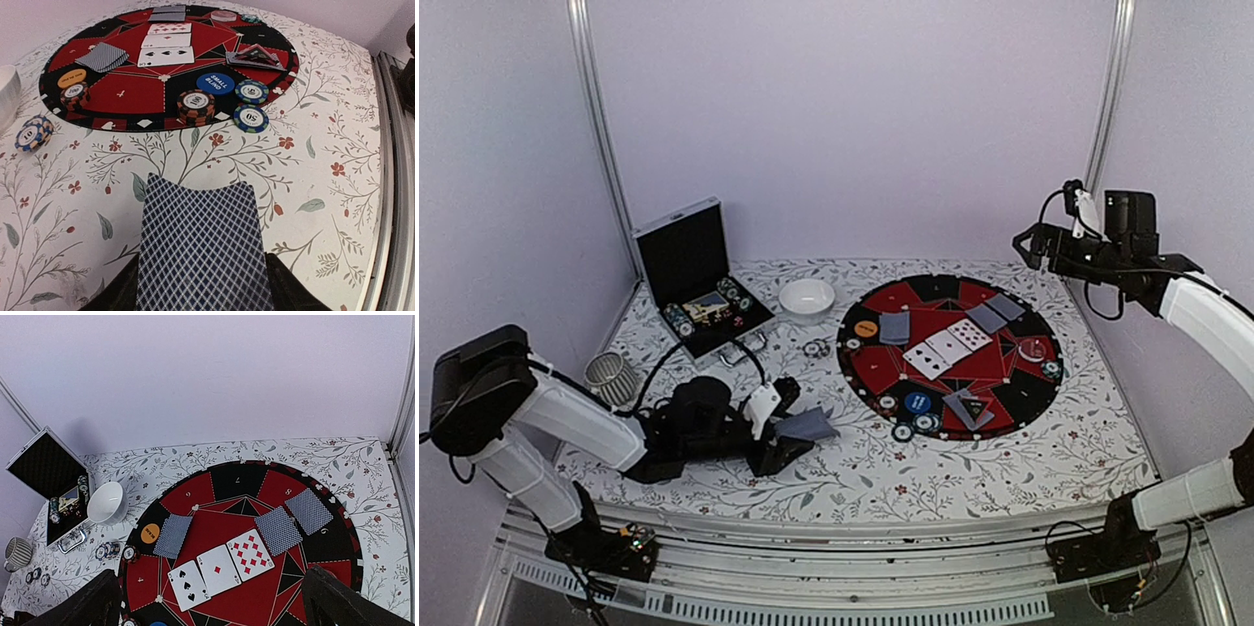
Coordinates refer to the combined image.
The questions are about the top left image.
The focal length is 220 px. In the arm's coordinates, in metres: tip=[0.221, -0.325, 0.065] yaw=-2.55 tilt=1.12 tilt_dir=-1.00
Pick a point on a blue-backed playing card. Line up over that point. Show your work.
Blue-backed playing card: pixel (202, 239)
Spot straight below the gripper: (206, 264)
Error right in the picture: about -0.002 m
Error up in the picture: about 0.010 m
Picture right, in the arm's axes = (cos(yaw), sin(yaw)) = (cos(-2.55), sin(-2.55)) = (-0.830, -0.558)
Picture up, in the arm's axes = (-sin(yaw), cos(yaw)) = (0.558, -0.830)
Move = error right * picture right + error up * picture up = -0.002 * (-0.830, -0.558) + 0.010 * (0.558, -0.830) = (0.007, -0.007) m
Target = tip + move = (0.221, -0.325) + (0.007, -0.007) = (0.228, -0.332) m
Distance to move = sqrt(0.007^2 + (-0.007)^2) = 0.010 m
Already lined up (within 0.02 m)? 0.010 < 0.02, so yes
